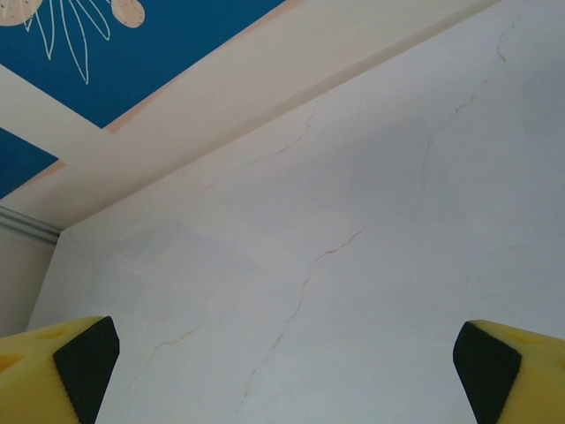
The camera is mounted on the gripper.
The spot at (514, 306) — depth? -> 9.6 inches
I'd like the distance from the camera to the spot at (352, 156). -> 15.3 inches
Tell me which of the spot at (137, 273) and the spot at (383, 104) sits nearer to the lens. -> the spot at (383, 104)
depth check: the spot at (145, 311) vs the spot at (372, 178), which is farther -> the spot at (145, 311)
